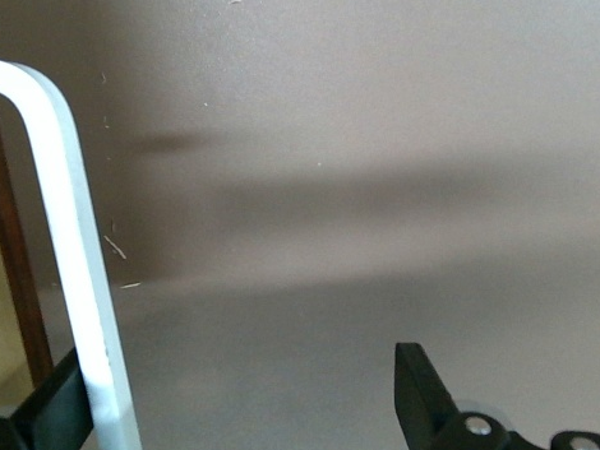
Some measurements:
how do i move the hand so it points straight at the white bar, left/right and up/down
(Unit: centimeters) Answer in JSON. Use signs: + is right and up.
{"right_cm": -5, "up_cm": 8}
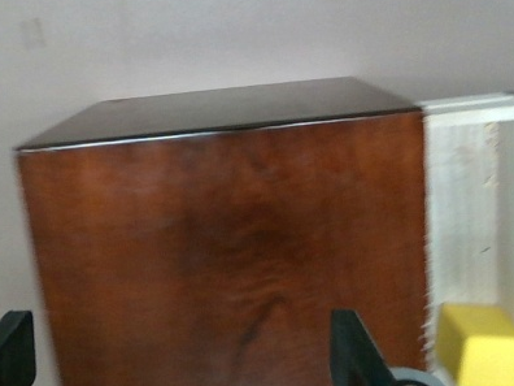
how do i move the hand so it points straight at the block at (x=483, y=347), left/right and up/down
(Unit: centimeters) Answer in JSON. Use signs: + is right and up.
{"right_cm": 21, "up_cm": -12}
